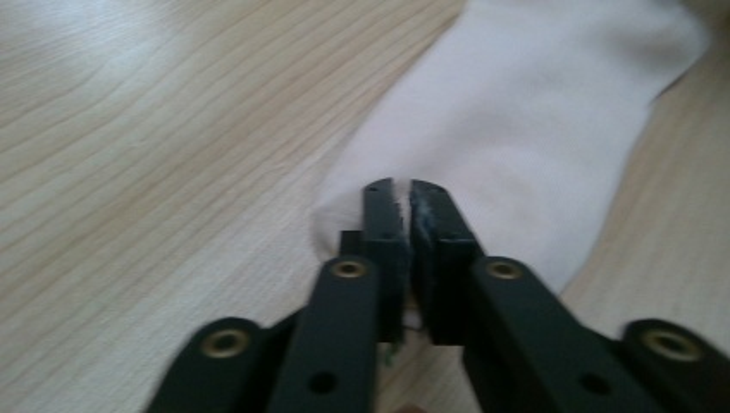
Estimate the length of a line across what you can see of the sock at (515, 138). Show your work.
Physical span ~ 8.1 cm
Edge pixels: (404, 76), (613, 193)
Span in pixels = sqrt((613 - 404)**2 + (193 - 76)**2) = 240 px
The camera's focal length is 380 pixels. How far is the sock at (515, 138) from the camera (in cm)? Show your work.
Distance = focal length * physical span / span in pixels = 380 * 8.1 / 240 = 12.8 cm
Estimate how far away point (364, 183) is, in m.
0.104
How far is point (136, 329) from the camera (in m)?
0.095
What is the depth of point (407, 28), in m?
0.154
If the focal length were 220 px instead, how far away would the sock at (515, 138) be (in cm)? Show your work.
Distance = focal length * physical span / span in pixels = 220 * 8.1 / 240 = 7.4 cm
